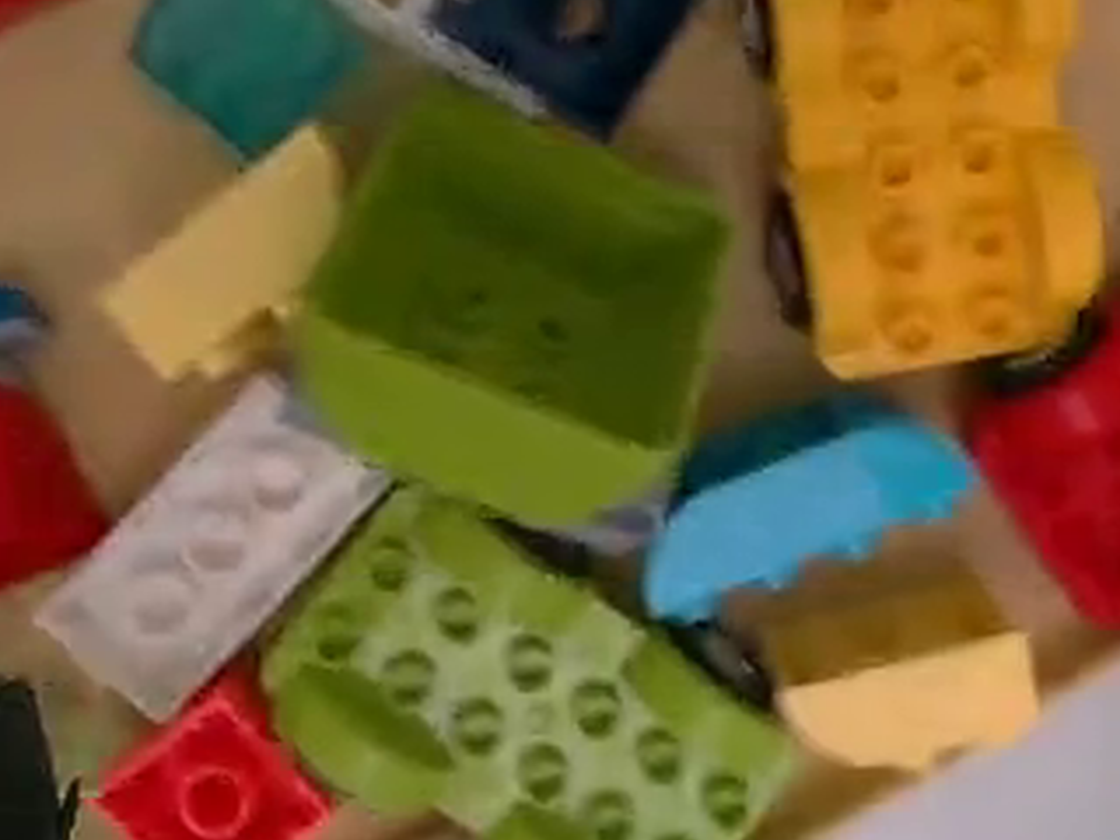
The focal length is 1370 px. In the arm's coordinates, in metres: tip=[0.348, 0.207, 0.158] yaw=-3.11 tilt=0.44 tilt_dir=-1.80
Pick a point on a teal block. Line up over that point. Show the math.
Teal block: at (810, 495)
Where the gripper would land: (629, 447)
Offset right in the picture ≈ 0.035 m
Offset up in the picture ≈ -0.016 m
Picture right, in the arm's axes = (cos(yaw), sin(yaw)) = (cos(-3.11), sin(-3.11)) = (-1.000, -0.032)
Picture up, in the arm's axes = (-sin(yaw), cos(yaw)) = (0.032, -1.000)
Move = offset right * picture right + offset up * picture up = 0.035 * (-1.000, -0.032) + (-0.016) * (0.032, -1.000) = (-0.036, 0.015) m
Target = tip + move = (0.348, 0.207) + (-0.036, 0.015) = (0.312, 0.222) m
Distance to move = sqrt((-0.036)^2 + 0.015^2) = 0.039 m
Lined up before moving (within 0.02 m)? 0.039 >= 0.02, so no
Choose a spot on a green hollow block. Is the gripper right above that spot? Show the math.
Green hollow block: at (516, 292)
Where the gripper would land: (629, 447)
Offset right in the picture ≈ -0.018 m
Offset up in the picture ≈ 0.023 m
Picture right, in the arm's axes = (cos(yaw), sin(yaw)) = (cos(-3.11), sin(-3.11)) = (-1.000, -0.032)
Picture up, in the arm's axes = (-sin(yaw), cos(yaw)) = (0.032, -1.000)
Move = offset right * picture right + offset up * picture up = -0.018 * (-1.000, -0.032) + 0.023 * (0.032, -1.000) = (0.019, -0.022) m
Target = tip + move = (0.348, 0.207) + (0.019, -0.022) = (0.367, 0.185) m
Distance to move = sqrt(0.019^2 + (-0.022)^2) = 0.029 m
Lined up (within 0.02 m)? 0.029 >= 0.02, so no
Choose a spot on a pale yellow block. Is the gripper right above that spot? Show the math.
Pale yellow block: at (904, 677)
Where the gripper would land: (629, 447)
Offset right in the picture ≈ 0.052 m
Offset up in the picture ≈ -0.052 m
Picture right, in the arm's axes = (cos(yaw), sin(yaw)) = (cos(-3.11), sin(-3.11)) = (-1.000, -0.032)
Picture up, in the arm's axes = (-sin(yaw), cos(yaw)) = (0.032, -1.000)
Move = offset right * picture right + offset up * picture up = 0.052 * (-1.000, -0.032) + (-0.052) * (0.032, -1.000) = (-0.054, 0.050) m
Target = tip + move = (0.348, 0.207) + (-0.054, 0.050) = (0.294, 0.257) m
Distance to move = sqrt((-0.054)^2 + 0.050^2) = 0.074 m
Lined up (within 0.02 m)? 0.074 >= 0.02, so no
